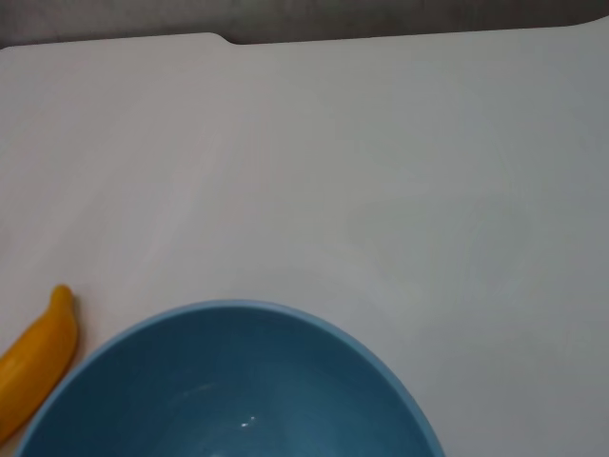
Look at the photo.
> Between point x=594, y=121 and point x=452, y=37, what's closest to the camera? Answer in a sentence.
Looking at point x=594, y=121 and point x=452, y=37, the camera sits closer to point x=594, y=121.
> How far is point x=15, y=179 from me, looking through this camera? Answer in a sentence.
From the lens, point x=15, y=179 is about 20.3 in away.
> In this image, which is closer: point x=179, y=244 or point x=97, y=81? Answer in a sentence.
Of point x=179, y=244 and point x=97, y=81, the one in front from the camera's view is point x=179, y=244.
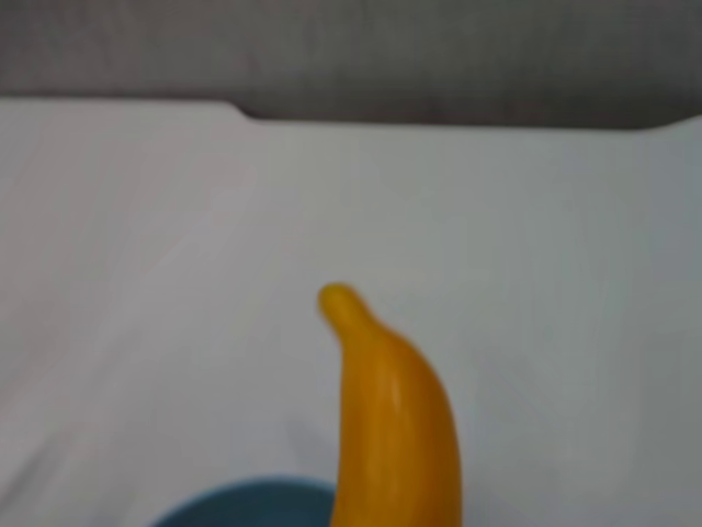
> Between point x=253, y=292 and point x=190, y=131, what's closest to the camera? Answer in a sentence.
Looking at point x=253, y=292 and point x=190, y=131, the camera sits closer to point x=253, y=292.
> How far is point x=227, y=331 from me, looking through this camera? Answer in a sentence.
From the lens, point x=227, y=331 is about 16.5 in away.
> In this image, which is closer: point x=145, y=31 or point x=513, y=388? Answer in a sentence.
Of point x=145, y=31 and point x=513, y=388, the one in front from the camera's view is point x=513, y=388.
